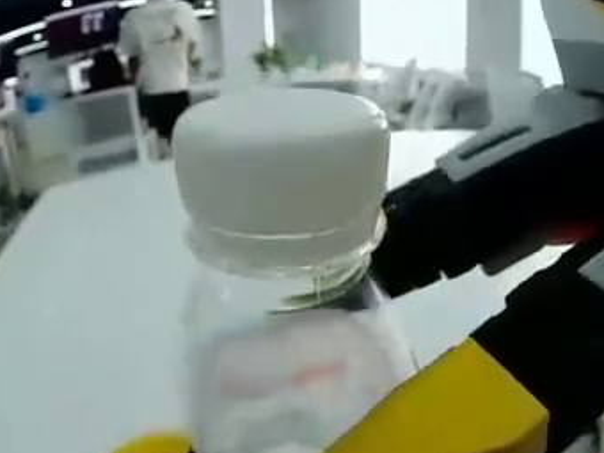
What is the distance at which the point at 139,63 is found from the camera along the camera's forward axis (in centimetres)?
211.6

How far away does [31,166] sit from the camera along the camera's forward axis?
264.5cm

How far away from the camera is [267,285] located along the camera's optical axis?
0.06m

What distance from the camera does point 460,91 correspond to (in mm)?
2271

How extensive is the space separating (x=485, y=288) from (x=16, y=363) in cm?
49.4

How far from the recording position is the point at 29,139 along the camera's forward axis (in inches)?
100.77

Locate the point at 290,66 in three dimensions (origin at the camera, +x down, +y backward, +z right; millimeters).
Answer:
(-1495, -3299, -98)

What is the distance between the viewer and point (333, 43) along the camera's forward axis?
465.5 cm

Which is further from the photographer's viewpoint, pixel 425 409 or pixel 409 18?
pixel 409 18

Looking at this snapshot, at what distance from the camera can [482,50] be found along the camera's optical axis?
2.62 metres

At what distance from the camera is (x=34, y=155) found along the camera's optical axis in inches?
103.22

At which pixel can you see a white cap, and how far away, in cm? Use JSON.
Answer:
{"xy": [281, 166], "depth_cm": 5.3}

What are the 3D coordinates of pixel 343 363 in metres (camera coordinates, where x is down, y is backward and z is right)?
(0.027, -0.070, 0.008)

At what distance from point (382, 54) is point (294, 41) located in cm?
195.6

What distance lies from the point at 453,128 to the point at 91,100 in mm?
2252

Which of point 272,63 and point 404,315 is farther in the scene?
point 272,63

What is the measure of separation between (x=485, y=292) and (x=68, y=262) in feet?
1.72

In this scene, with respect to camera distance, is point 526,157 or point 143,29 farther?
point 143,29

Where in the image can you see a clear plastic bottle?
(278, 370)
